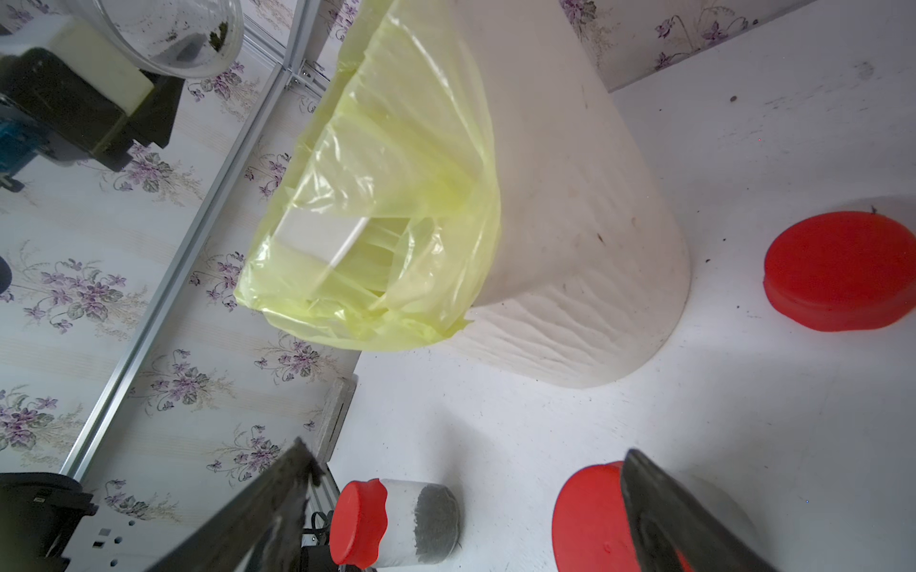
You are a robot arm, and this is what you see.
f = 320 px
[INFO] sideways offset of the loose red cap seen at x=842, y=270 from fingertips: 23.3 cm to the right.
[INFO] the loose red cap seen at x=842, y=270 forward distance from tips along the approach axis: 12.0 cm.
